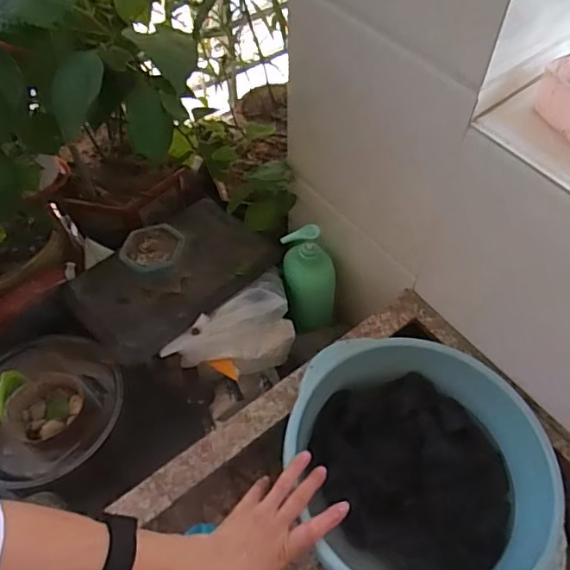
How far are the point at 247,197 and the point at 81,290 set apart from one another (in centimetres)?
30.4

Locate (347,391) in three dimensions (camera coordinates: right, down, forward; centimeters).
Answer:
(7.9, 13.0, 67.8)

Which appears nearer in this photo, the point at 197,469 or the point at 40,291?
the point at 197,469

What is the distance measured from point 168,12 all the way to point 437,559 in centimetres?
81.1

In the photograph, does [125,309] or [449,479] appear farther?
[125,309]

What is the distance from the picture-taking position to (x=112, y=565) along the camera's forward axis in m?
0.43

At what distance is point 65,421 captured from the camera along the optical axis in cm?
79.1

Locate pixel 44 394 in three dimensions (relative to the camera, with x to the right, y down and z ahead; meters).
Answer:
(-0.353, 0.158, 0.825)

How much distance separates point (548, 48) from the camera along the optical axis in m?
0.51

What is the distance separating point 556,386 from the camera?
713mm

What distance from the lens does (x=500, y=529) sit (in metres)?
0.60

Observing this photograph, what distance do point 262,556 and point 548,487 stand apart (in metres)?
0.31

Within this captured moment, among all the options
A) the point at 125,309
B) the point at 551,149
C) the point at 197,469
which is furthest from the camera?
the point at 125,309

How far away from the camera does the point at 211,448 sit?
2.082ft

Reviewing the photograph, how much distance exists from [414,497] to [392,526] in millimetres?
40

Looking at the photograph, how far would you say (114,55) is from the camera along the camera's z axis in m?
0.61

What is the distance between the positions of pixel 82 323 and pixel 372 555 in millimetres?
525

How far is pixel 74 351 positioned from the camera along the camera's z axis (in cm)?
87.8

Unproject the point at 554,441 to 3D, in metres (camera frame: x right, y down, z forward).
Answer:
(0.321, 0.183, 0.629)

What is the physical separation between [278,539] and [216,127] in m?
0.61

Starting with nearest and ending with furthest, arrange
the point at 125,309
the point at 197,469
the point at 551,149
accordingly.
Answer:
the point at 551,149 → the point at 197,469 → the point at 125,309

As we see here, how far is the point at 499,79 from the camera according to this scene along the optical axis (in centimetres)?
49.1

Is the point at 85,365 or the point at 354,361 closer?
the point at 354,361
